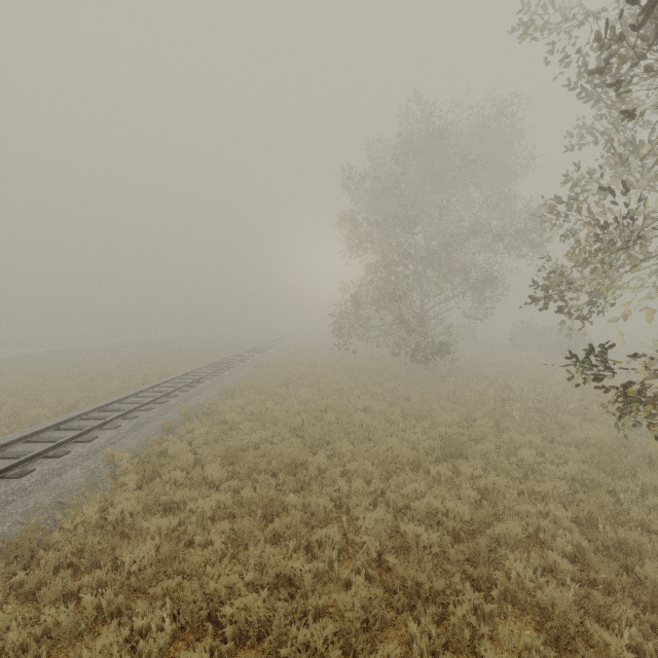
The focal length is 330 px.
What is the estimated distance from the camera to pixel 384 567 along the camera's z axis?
18.3ft

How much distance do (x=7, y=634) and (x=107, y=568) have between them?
1.28 metres

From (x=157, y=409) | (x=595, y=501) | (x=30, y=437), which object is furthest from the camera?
(x=157, y=409)

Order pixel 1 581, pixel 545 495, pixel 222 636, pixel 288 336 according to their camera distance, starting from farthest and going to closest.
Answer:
pixel 288 336 → pixel 545 495 → pixel 1 581 → pixel 222 636

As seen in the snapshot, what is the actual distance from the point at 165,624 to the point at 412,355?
1880 centimetres

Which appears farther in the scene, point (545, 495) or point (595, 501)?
point (545, 495)

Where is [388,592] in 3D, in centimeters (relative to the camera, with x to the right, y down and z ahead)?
(93, 415, 518)

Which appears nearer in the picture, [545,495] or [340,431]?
[545,495]

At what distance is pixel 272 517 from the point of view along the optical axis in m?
7.01

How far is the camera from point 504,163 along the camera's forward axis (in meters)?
22.5

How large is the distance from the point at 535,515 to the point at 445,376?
1269cm

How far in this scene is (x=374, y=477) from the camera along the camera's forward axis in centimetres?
828

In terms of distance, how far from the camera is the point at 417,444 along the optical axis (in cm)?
1077

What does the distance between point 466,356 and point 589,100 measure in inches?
1017

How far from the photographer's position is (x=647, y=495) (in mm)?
7578

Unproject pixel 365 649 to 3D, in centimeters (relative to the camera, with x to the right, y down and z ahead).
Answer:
(47, 411, 422)

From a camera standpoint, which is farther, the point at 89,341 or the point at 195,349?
the point at 89,341

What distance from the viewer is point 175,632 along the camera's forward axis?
4605mm

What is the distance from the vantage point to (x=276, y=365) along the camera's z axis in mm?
26047

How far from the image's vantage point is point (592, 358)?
1131 inches

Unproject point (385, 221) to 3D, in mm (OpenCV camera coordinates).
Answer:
(3268, -6266, 19188)

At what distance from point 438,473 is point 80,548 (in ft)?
26.7
